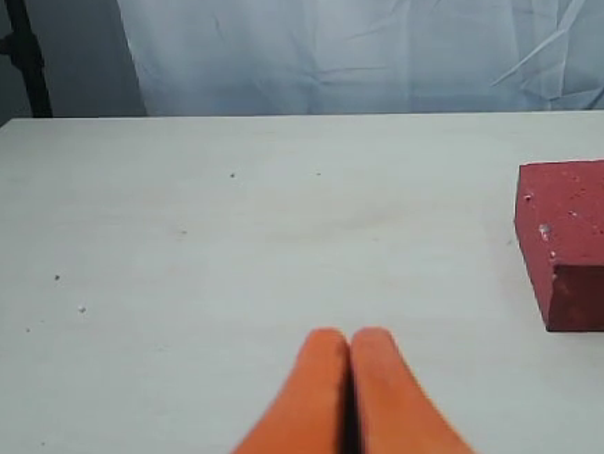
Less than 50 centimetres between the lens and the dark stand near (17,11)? No.
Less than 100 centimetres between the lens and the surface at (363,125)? Yes.
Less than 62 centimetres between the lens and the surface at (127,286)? Yes.
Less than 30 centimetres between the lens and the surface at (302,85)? No.
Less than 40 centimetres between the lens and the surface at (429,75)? No.
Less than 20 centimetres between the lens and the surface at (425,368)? No.
